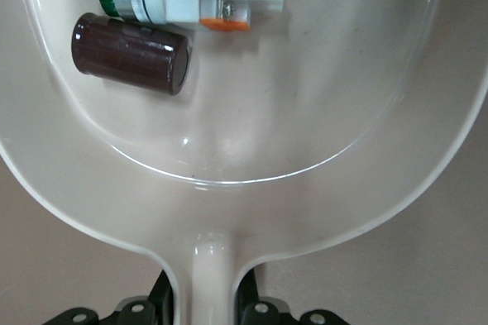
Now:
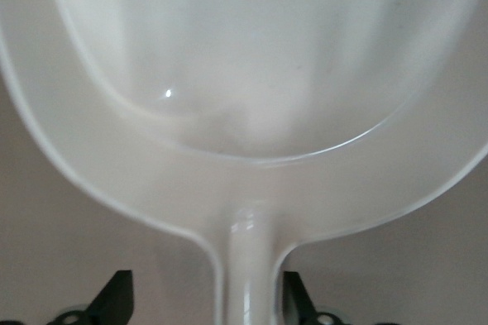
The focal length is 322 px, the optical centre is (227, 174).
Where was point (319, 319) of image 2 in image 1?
on the gripper
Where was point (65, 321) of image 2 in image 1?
on the gripper
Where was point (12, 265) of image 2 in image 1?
out of view
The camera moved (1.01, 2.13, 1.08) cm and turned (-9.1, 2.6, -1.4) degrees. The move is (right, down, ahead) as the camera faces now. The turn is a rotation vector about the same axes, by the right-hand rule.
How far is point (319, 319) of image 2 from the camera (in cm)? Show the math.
Same point in image 1: it moves with the camera, so can't triangulate
Depth ≈ 11.1 cm
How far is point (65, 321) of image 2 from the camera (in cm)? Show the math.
Same point in image 1: it moves with the camera, so can't triangulate
Depth ≈ 10.9 cm
